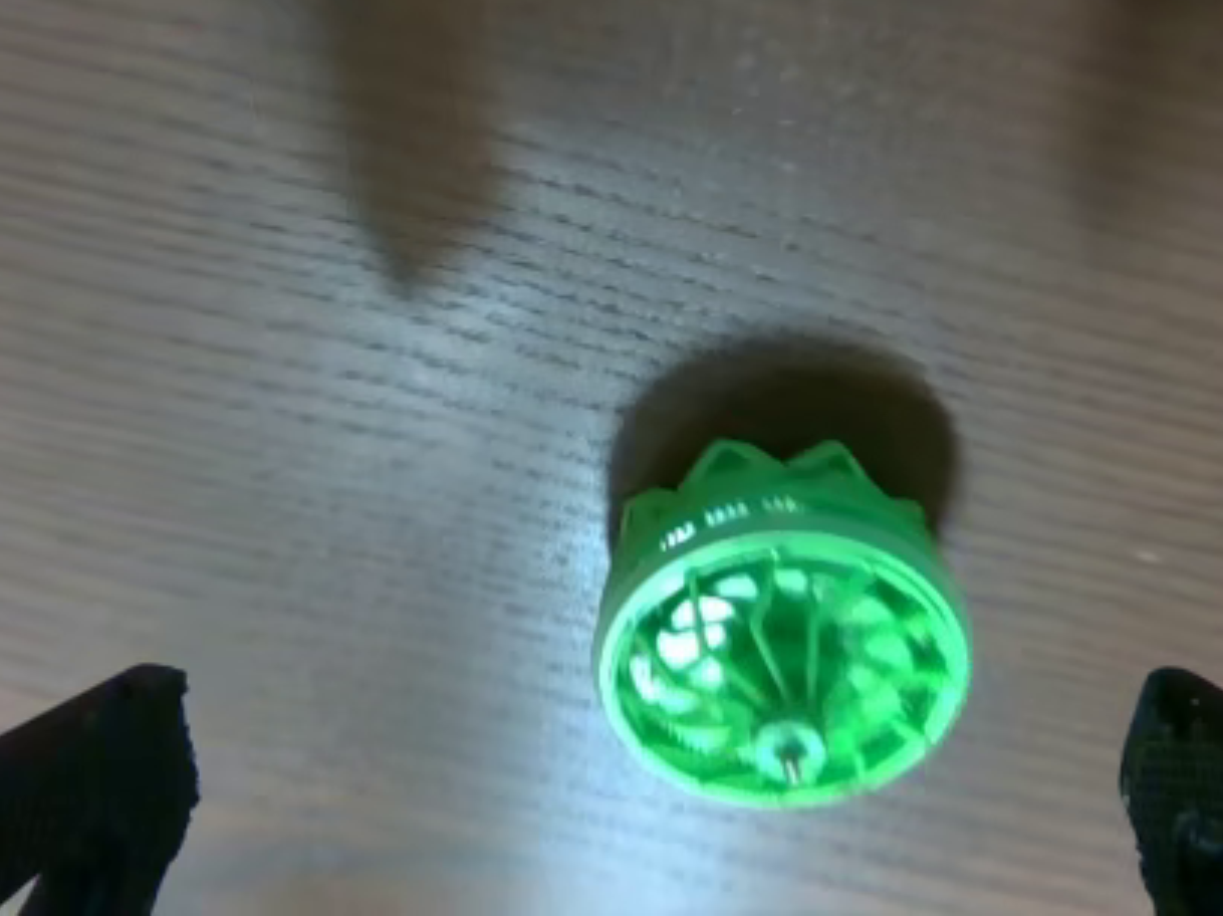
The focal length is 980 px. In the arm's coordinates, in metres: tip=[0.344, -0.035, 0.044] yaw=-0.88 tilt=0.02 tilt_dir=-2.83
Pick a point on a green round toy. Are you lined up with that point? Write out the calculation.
Green round toy: at (778, 628)
Spot straight below the gripper: (639, 433)
Offset right in the image ≈ 0.018 m
Offset up in the image ≈ -0.014 m
Image right, in the arm's axes = (cos(yaw), sin(yaw)) = (cos(-0.88), sin(-0.88)) = (0.637, -0.771)
Image up, in the arm's axes = (-sin(yaw), cos(yaw)) = (0.771, 0.637)
Move = offset right · image right + offset up · image up = 0.018 · (0.637, -0.771) + (-0.014) · (0.771, 0.637) = (0.001, -0.023) m
Target = tip + move = (0.344, -0.035) + (0.001, -0.023) = (0.345, -0.058) m
Distance to move = √(0.001² + (-0.023)²) = 0.023 m
Lined up (within 0.02 m)? 0.023 ≥ 0.02, so no
